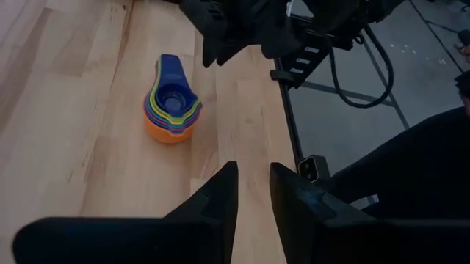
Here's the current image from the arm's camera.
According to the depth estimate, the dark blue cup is 14.0 in from the camera.
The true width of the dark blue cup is 2.1 in.
